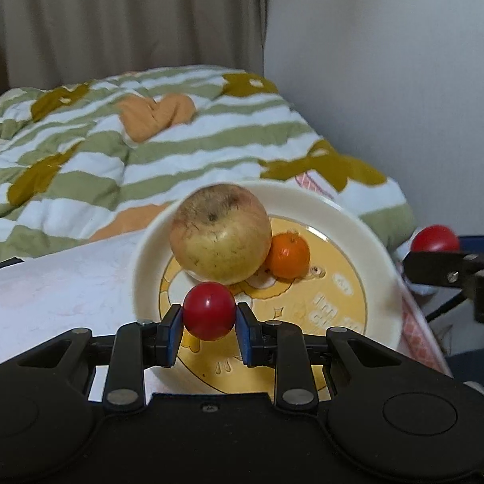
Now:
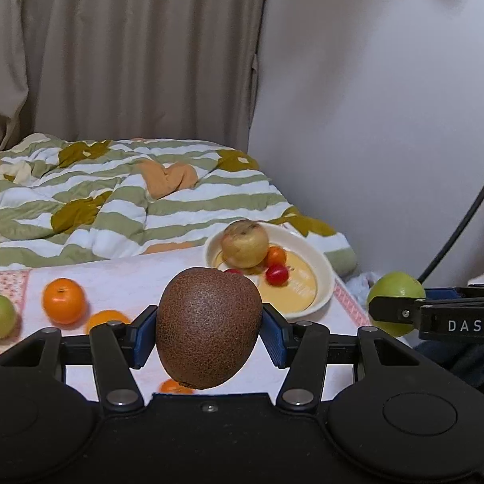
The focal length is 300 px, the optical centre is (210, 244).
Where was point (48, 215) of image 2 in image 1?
[6, 186]
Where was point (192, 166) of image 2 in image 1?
[187, 95]
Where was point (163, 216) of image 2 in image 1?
[147, 164]
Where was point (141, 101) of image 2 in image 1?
[127, 31]
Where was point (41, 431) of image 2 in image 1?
on the gripper
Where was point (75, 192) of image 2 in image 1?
[42, 150]
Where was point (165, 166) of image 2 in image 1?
[156, 99]
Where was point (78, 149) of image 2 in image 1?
[54, 96]
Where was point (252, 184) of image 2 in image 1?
[267, 112]
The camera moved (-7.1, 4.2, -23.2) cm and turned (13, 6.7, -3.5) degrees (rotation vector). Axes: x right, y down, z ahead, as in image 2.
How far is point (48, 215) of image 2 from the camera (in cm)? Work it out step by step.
Match in image 1: (6, 186)
Lens distortion: too large to triangulate
Depth ≈ 75.9 cm
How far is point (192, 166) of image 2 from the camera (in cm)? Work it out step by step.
Match in image 1: (187, 95)
Lens distortion: too large to triangulate
Depth ≈ 104.4 cm
